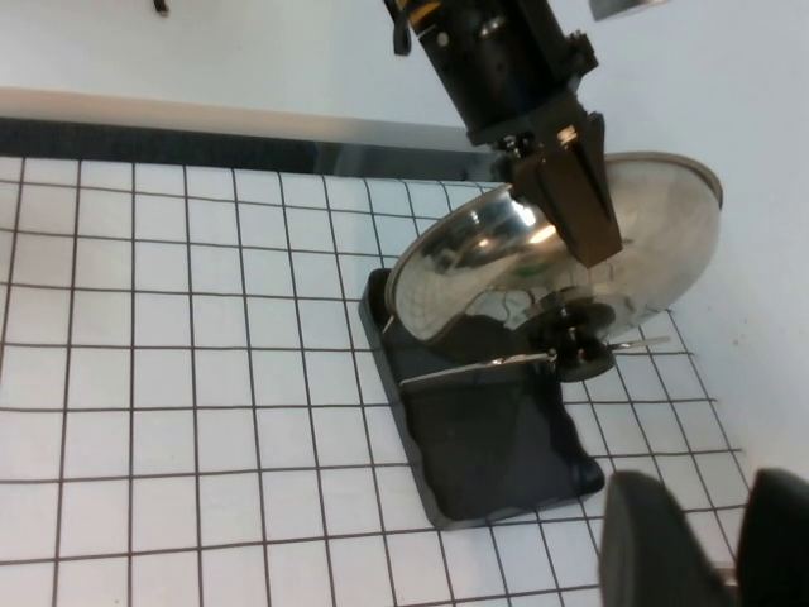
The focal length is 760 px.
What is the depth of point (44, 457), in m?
0.489
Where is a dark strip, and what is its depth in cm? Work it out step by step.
Position in the image: (190, 138)
Edge pixels: (247, 168), (249, 135)
Apparent span = sqrt((249 - 247)^2 + (168 - 135)^2) = 33 px
Physical span ≈ 3.0 cm
Distance = focal length * physical span / apparent span = 760 * 3.0 / 33 = 69.1 cm
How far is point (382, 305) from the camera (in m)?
0.616
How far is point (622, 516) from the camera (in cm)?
10.1
